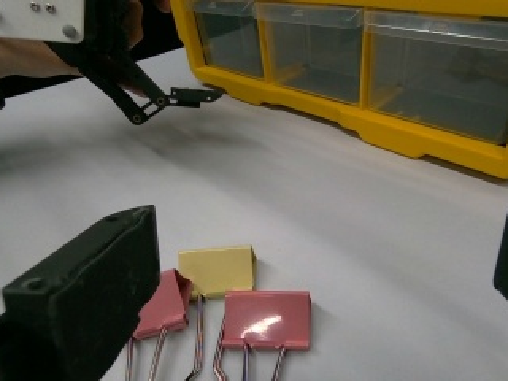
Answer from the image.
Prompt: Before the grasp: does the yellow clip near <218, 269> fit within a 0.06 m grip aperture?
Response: Yes

